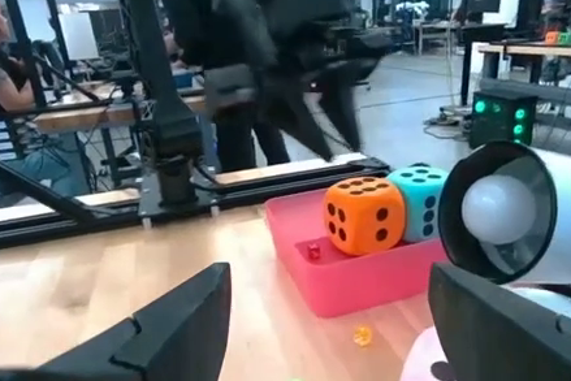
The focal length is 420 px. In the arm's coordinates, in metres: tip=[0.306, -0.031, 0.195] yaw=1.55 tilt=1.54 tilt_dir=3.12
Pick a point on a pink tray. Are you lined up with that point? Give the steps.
Pink tray: at (383, 281)
Where the gripper would land if it went straight down: below the picture
Gap right in the picture ≈ 0.061 m
Gap up in the picture ≈ 0.273 m
Picture right, in the arm's axes = (cos(yaw), sin(yaw)) = (cos(1.55), sin(1.55)) = (0.021, 1.000)
Picture up, in the arm's axes = (-sin(yaw), cos(yaw)) = (-1.000, 0.021)
Move = gap right × picture right + gap up × picture up = 0.061 × (0.021, 1.000) + 0.273 × (-1.000, 0.021) = (-0.272, 0.067) m
Goal = tip + move = (0.306, -0.031) + (-0.272, 0.067) = (0.034, 0.036) m
Length of the move = √((-0.272)² + 0.067²) = 0.280 m
Lined up (within 0.02 m)? 0.280 ≥ 0.02, so no
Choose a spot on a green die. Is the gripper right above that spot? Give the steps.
Green die: at (420, 200)
Where the gripper would land if it went straight down: below the picture
Gap right in the picture ≈ 0.130 m
Gap up in the picture ≈ 0.387 m
Picture right, in the arm's axes = (cos(yaw), sin(yaw)) = (cos(1.55), sin(1.55)) = (0.021, 1.000)
Picture up, in the arm's axes = (-sin(yaw), cos(yaw)) = (-1.000, 0.021)
Move = gap right × picture right + gap up × picture up = 0.130 × (0.021, 1.000) + 0.387 × (-1.000, 0.021) = (-0.384, 0.138) m
Goal = tip + move = (0.306, -0.031) + (-0.384, 0.138) = (-0.078, 0.107) m
Length of the move = √((-0.384)² + 0.138²) = 0.408 m
Lined up (within 0.02 m)? 0.408 ≥ 0.02, so no
